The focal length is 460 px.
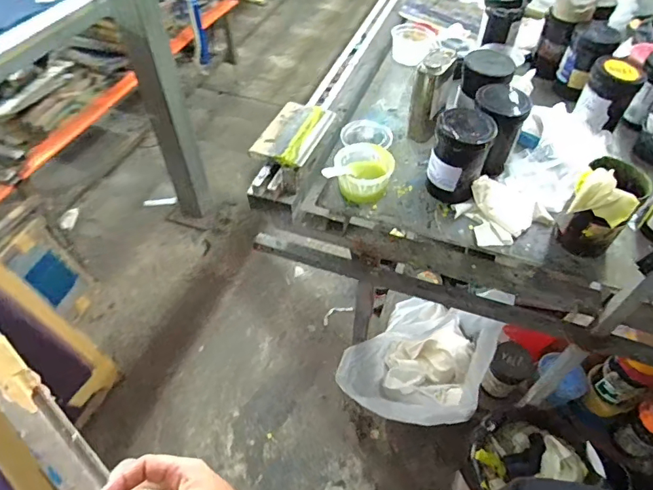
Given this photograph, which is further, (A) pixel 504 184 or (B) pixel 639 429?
(B) pixel 639 429

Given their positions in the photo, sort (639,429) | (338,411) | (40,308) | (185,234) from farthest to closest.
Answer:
(185,234), (338,411), (40,308), (639,429)

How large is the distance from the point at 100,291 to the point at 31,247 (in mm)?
311

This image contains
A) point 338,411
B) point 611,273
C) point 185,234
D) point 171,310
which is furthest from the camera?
point 185,234

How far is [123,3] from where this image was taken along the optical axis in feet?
4.53

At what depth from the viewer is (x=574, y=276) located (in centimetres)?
79.4

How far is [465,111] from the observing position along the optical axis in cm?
87.5

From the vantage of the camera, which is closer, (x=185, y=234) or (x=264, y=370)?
(x=264, y=370)

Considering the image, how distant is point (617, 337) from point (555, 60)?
0.81 metres

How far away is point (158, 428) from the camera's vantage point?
1494 millimetres

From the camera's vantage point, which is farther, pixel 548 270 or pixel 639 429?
pixel 639 429

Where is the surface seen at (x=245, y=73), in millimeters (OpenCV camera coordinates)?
(-475, -1020, 2774)

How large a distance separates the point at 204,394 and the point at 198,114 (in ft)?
5.22

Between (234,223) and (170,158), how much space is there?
44.4 centimetres

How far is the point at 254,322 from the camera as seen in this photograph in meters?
1.75

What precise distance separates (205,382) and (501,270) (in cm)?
113.5

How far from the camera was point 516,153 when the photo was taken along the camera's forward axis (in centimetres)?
98.6

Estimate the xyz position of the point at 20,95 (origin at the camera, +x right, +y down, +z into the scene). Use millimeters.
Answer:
(-1179, -579, 1869)

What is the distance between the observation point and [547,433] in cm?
110.3

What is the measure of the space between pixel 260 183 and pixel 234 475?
957 millimetres

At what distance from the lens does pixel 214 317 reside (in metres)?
1.76

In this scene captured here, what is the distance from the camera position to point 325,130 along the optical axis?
1.06m

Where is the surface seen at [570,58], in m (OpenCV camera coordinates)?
(0.660, -0.504, 1.193)
